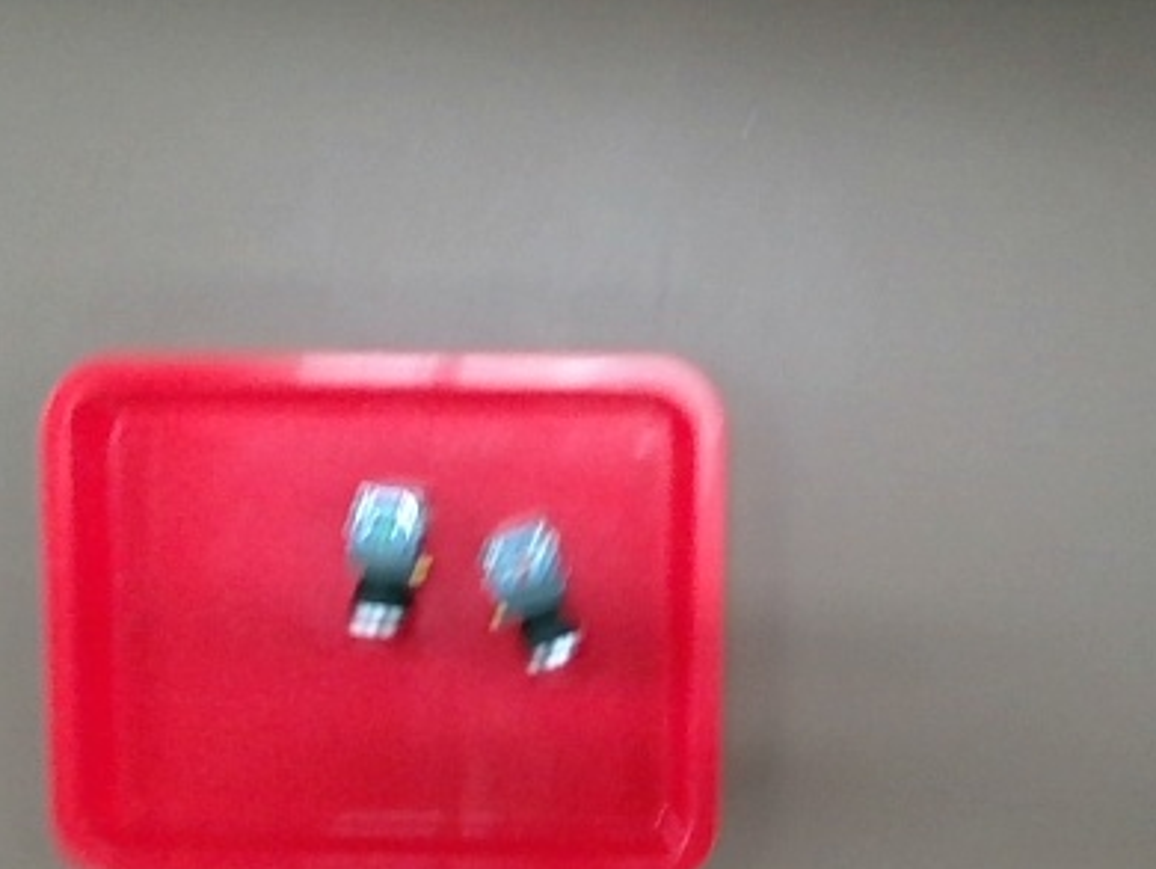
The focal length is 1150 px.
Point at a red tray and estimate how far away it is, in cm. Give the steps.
Location: (238, 745)
Edges: (52, 618), (722, 625)
Apparent size = sqrt((722 - 52)**2 + (625 - 618)**2) = 670 px
Physical size ~ 34.4 cm
Distance = focal length * physical size / apparent size = 1150 * 34.4 / 670 = 59.0 cm
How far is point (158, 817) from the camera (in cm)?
61.7
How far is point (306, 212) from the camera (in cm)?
58.8
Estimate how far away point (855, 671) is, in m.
0.604
